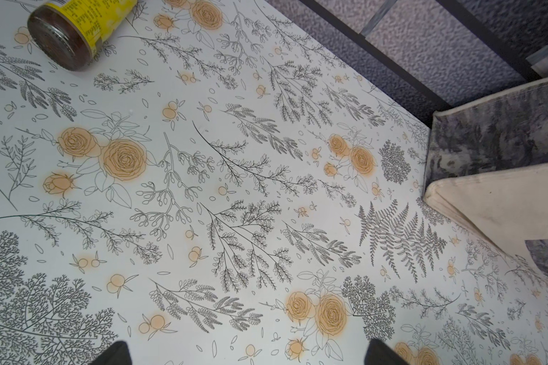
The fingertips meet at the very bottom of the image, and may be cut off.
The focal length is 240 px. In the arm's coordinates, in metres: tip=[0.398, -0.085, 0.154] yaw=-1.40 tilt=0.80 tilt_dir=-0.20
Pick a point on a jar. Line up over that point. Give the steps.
Jar: pixel (74, 33)
Going straight down, the gripper lands at: (191, 312)
Gap right in the image: about -0.112 m
Gap up in the image: about 0.210 m
Image right, in the arm's axes = (cos(yaw), sin(yaw)) = (cos(-1.40), sin(-1.40)) = (0.170, -0.985)
Image up, in the arm's axes = (-sin(yaw), cos(yaw)) = (0.985, 0.170)
Move = gap right * image right + gap up * image up = -0.112 * (0.170, -0.985) + 0.210 * (0.985, 0.170) = (0.188, 0.146) m
Goal = tip + move = (0.398, -0.085) + (0.188, 0.146) = (0.586, 0.061) m
Length of the move = sqrt(0.188^2 + 0.146^2) = 0.238 m
Lined up already (within 0.02 m)? 0.238 >= 0.02, so no
